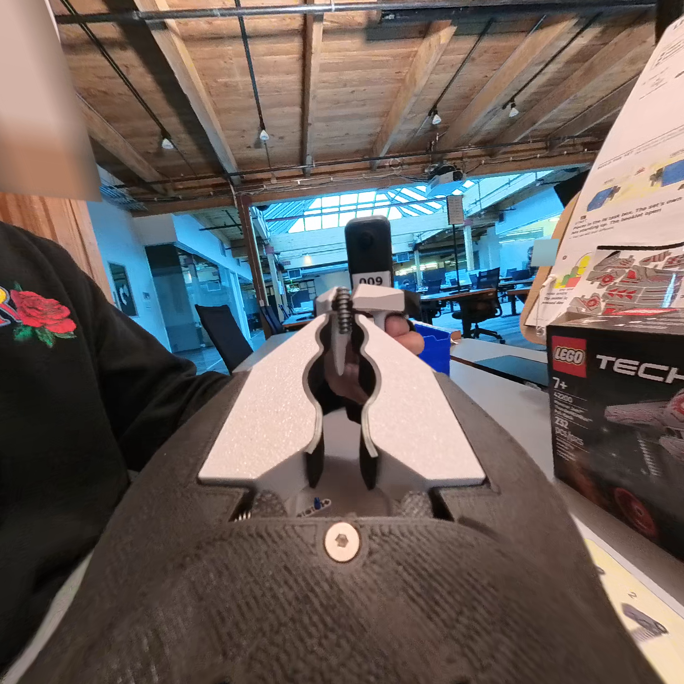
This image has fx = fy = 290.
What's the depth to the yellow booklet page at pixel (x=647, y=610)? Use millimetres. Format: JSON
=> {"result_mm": 153}
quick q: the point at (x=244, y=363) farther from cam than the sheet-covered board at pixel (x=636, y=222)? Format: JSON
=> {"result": true}
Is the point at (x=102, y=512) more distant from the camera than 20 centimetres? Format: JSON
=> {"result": true}
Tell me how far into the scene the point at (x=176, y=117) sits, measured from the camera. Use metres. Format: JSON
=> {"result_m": 3.486}
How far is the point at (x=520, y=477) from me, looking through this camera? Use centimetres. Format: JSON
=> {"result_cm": 6.4}
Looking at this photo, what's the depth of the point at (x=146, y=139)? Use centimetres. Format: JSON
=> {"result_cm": 377.5}
